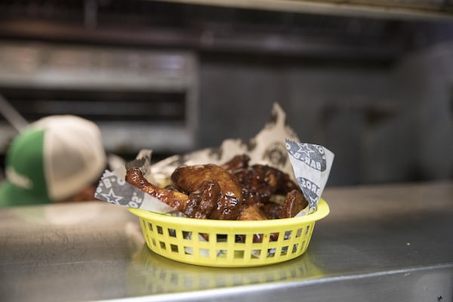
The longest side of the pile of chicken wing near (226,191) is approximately 206 millimeters.
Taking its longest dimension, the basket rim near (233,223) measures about 208 millimeters.
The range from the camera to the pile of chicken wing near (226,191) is 716 millimeters.
